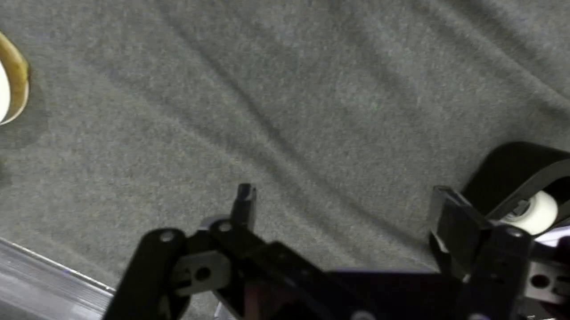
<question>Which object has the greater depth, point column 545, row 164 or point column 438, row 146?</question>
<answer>point column 438, row 146</answer>
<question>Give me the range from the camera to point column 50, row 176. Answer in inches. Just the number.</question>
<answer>13.3</answer>
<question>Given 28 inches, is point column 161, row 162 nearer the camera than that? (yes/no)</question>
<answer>yes</answer>
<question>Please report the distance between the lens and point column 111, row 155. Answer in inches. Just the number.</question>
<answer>12.9</answer>
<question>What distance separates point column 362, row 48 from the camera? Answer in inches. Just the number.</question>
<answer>11.1</answer>
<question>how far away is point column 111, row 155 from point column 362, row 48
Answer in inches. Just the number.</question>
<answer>10.3</answer>
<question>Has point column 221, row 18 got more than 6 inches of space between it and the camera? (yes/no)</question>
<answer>yes</answer>
